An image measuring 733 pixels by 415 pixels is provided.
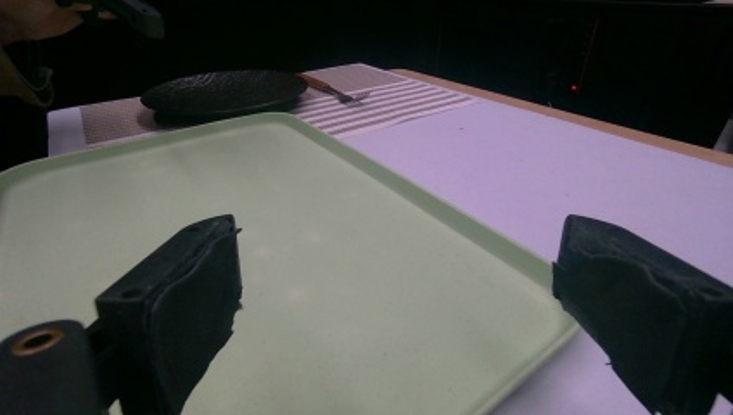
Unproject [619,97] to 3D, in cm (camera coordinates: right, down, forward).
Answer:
(92.9, -40.1, 136.4)

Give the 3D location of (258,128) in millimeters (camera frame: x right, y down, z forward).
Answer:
(-120, -88, 420)

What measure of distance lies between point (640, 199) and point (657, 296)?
0.28 m

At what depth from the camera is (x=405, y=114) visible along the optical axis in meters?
0.47

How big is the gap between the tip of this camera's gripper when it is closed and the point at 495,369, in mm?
96

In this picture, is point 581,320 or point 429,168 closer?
point 581,320

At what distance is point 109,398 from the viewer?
0.189ft

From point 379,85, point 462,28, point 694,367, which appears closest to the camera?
point 694,367

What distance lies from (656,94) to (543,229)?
1.41 metres

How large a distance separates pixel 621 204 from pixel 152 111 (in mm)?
535

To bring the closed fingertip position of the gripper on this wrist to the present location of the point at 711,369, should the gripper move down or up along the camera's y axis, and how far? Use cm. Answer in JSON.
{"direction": "down", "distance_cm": 1.9}

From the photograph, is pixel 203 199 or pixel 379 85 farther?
pixel 379 85

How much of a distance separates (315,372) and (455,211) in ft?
0.46

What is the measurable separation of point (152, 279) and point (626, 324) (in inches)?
3.44

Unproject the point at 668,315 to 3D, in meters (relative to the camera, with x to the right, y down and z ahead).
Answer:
(0.050, 0.018, 0.062)

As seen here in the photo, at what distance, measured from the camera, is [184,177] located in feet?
1.06

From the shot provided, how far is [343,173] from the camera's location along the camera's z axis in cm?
32.4

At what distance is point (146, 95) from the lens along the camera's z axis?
0.48 m

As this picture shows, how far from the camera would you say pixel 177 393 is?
0.07 metres

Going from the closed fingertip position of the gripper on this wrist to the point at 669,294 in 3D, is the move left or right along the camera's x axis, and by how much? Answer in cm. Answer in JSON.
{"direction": "right", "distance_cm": 4.1}

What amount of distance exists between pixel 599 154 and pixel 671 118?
1.28 metres

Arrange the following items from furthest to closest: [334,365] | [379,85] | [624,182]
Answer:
[379,85] > [624,182] > [334,365]

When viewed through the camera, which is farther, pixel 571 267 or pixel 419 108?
pixel 419 108

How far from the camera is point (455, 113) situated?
473 mm

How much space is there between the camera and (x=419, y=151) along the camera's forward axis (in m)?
0.37

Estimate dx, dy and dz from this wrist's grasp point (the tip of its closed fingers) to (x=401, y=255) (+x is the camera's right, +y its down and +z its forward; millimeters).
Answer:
(13, 23, 118)

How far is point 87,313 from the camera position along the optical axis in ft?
0.63
